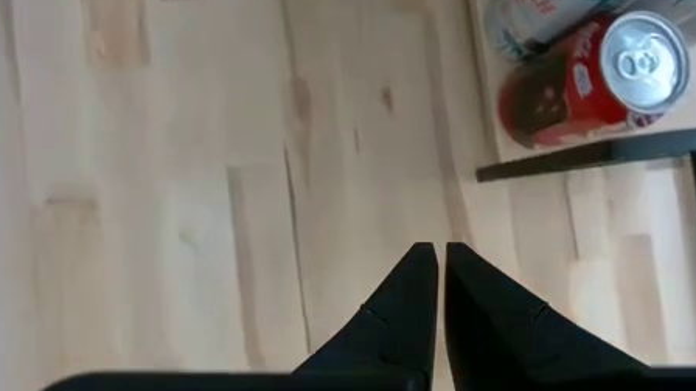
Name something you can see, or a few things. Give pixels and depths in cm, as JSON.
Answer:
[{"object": "red can", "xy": [598, 78], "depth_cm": 24.5}]

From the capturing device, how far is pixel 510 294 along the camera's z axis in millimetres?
77

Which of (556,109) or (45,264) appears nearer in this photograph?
(556,109)

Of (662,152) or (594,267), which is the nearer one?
(662,152)

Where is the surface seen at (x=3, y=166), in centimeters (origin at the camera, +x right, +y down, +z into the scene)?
(-23.6, -2.0, 37.0)

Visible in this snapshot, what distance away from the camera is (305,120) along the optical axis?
39.5cm

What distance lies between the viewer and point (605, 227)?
16.50 inches

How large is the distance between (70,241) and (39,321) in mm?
58

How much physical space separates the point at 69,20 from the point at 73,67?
0.034 meters

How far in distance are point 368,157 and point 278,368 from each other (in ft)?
0.569

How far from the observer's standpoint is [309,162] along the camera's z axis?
0.394 metres

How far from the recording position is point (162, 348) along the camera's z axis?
376 millimetres

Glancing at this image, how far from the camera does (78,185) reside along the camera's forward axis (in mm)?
375

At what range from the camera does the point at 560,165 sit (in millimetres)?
276

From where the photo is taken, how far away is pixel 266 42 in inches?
15.56

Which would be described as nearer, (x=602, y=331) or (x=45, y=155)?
(x=45, y=155)

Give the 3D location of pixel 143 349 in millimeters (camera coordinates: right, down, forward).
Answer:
(-144, 110, 375)

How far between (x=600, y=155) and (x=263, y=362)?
277 mm
